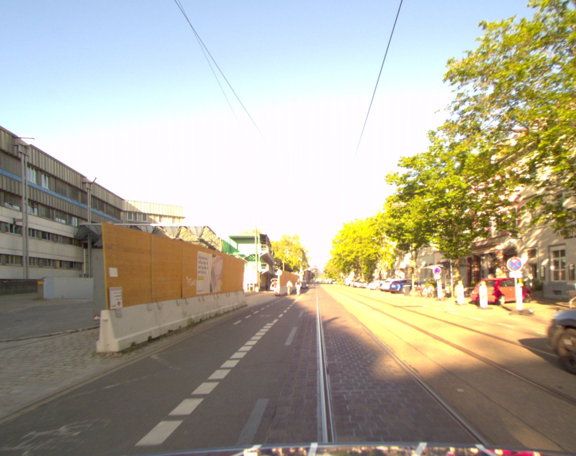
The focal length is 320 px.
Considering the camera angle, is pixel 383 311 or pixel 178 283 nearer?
pixel 178 283

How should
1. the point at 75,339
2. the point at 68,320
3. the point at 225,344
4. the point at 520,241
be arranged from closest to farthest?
1. the point at 225,344
2. the point at 75,339
3. the point at 68,320
4. the point at 520,241

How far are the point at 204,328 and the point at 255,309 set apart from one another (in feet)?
23.9

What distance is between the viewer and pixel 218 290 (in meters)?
15.5

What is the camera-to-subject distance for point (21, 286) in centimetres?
3001

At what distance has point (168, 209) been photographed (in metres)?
63.0

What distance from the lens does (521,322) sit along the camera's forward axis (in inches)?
464

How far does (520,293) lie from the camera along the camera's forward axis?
1668cm

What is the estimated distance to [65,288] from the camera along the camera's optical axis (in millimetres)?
25041

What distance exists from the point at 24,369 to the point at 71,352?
1488mm

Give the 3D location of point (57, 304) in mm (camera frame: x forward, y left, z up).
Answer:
(21085, 14438, -4957)

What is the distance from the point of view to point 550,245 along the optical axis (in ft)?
63.4

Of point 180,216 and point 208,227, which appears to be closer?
point 208,227

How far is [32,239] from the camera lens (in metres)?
36.1

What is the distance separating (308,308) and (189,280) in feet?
29.0

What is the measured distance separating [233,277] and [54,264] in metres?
32.1

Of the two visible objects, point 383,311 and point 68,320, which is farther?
point 383,311

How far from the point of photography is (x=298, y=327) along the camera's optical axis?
11.1m

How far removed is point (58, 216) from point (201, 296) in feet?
121

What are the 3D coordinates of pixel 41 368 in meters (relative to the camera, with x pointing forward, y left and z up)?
(6.64, 5.02, -2.90)

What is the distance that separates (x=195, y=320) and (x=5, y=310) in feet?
40.9

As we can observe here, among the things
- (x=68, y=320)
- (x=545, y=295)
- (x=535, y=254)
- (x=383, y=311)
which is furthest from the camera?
(x=535, y=254)

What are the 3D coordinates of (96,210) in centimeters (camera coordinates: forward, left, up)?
(5060, 2757, 211)
